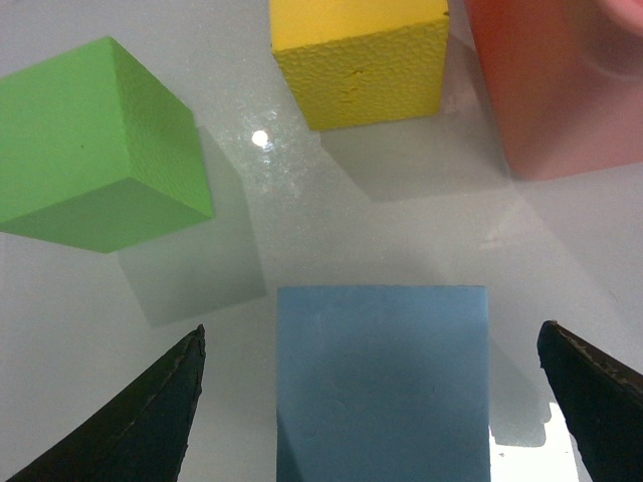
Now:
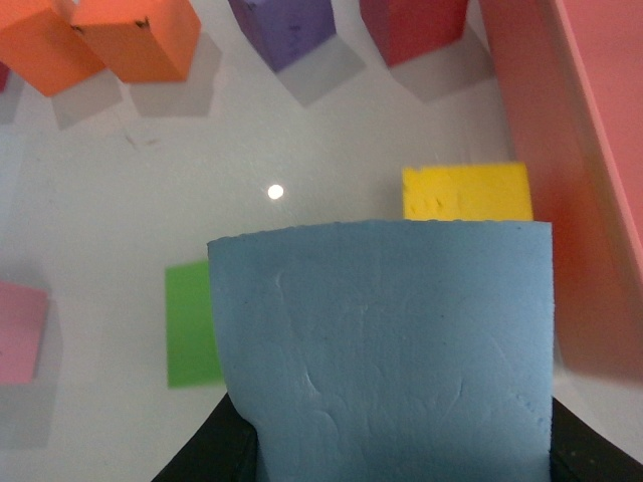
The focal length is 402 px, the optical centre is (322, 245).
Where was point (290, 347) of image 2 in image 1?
moved
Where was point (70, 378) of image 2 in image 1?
out of view
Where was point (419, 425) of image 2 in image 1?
out of view
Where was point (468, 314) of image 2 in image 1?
moved
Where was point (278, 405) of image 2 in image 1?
moved
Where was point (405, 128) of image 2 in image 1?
out of view
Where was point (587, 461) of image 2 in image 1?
on the gripper
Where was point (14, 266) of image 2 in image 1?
out of view
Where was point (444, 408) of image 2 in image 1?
out of view
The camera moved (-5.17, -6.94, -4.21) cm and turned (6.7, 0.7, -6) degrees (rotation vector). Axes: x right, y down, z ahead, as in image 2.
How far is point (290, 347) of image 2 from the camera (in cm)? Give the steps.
In image 1: it moved, so can't triangulate
Depth by eye ≈ 6.7 cm
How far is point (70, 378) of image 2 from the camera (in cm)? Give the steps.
In image 1: out of view, so can't triangulate
Depth by eye ≈ 27.2 cm
